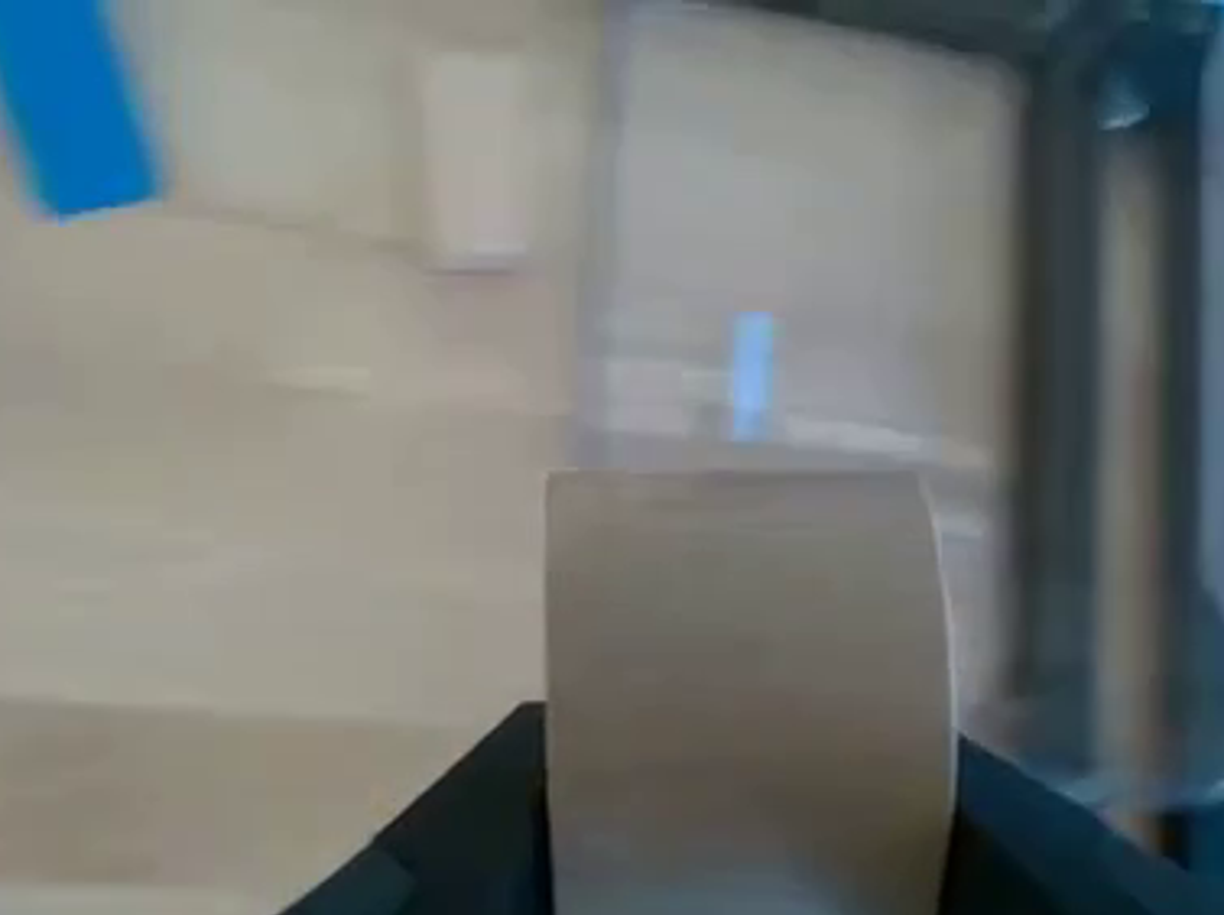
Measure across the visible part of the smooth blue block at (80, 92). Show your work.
Actual size ≈ 3.7 cm
Edge pixels: (3, 116), (127, 78)
Size in pixels = √((127 - 3)² + (116 - 78)²) = 130 px
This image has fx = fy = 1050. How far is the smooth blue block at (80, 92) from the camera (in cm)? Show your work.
Distance from the camera = focal length · actual size / size in pixels = 1050 · 3.7 / 130 = 29.9 cm
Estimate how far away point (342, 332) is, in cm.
31.9
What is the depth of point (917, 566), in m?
0.086
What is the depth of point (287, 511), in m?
0.309
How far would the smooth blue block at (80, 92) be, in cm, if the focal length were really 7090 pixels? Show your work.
Distance from the camera = focal length · actual size / size in pixels = 7090 · 3.7 / 130 = 201.8 cm
